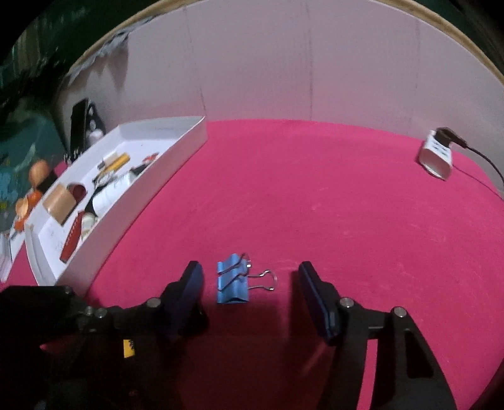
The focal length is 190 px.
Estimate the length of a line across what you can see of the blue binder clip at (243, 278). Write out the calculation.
Actual size ≈ 4.2 cm
Opposite edges: (217, 278), (276, 278)
Apparent size = 276 - 217 = 59 px
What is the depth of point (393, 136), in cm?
25.5
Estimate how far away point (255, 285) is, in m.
0.13
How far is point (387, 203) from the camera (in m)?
0.16
